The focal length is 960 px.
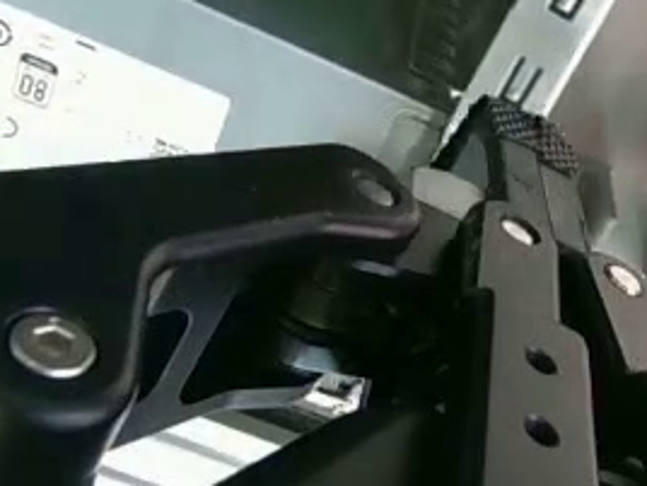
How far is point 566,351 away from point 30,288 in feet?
0.174

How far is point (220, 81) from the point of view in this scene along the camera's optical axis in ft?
0.714

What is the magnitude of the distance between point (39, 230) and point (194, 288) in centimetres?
1.7

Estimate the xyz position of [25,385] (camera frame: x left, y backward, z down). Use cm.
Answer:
(2.1, -7.3, 1.0)

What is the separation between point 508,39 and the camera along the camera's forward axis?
18.8cm

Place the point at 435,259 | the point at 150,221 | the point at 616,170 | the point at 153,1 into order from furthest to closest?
the point at 616,170 → the point at 153,1 → the point at 435,259 → the point at 150,221

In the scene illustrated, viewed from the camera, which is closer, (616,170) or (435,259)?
(435,259)

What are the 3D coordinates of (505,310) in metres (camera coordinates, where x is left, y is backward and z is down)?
(-0.020, -0.102, 0.007)

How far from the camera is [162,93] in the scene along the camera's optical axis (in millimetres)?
221

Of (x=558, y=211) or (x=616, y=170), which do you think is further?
(x=616, y=170)

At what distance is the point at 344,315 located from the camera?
0.115 metres

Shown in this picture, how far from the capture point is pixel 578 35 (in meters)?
0.183

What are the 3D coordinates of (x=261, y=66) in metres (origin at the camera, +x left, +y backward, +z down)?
(0.013, -0.214, -0.039)

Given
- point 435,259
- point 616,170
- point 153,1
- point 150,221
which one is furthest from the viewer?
point 616,170

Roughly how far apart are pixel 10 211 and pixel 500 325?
1.90 inches

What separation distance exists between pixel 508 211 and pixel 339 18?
11.4cm

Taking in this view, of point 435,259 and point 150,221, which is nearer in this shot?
point 150,221

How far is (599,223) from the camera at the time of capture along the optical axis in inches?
14.00

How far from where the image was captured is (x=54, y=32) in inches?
8.54

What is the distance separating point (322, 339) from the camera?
0.114 meters

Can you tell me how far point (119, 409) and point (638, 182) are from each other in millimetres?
341

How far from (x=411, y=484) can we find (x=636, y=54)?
30.5 cm

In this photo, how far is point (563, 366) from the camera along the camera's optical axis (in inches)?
3.81
